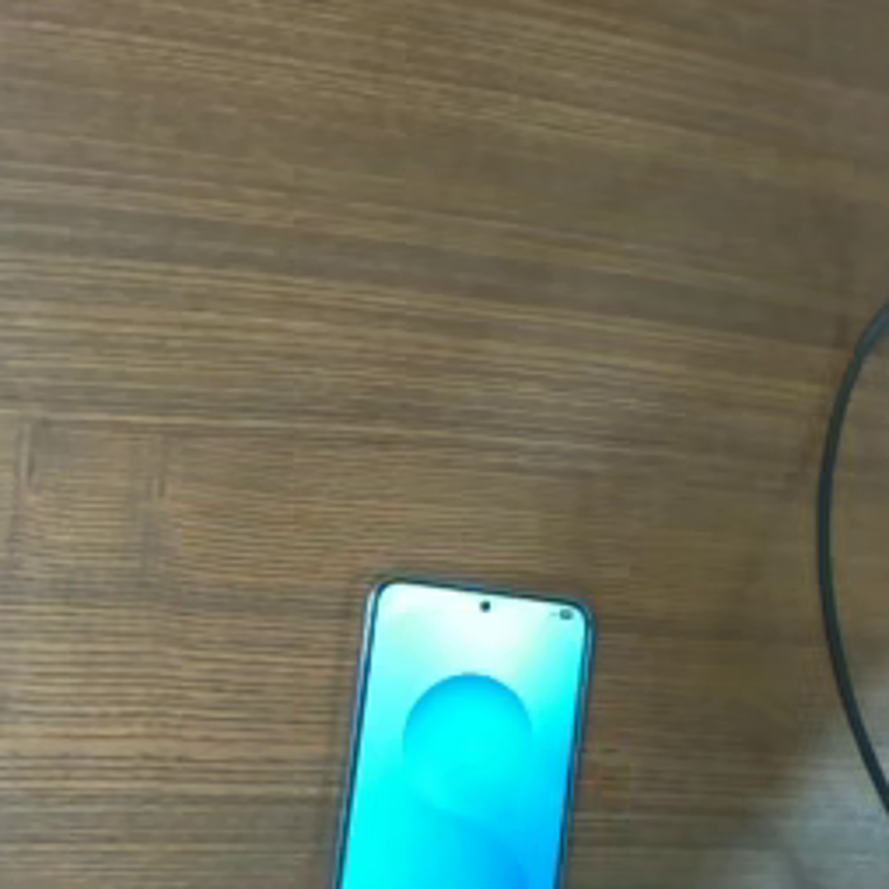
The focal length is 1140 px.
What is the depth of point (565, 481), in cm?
36.1
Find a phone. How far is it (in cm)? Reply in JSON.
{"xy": [481, 652], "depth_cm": 34.3}
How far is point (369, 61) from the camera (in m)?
0.348
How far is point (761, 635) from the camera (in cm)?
37.8
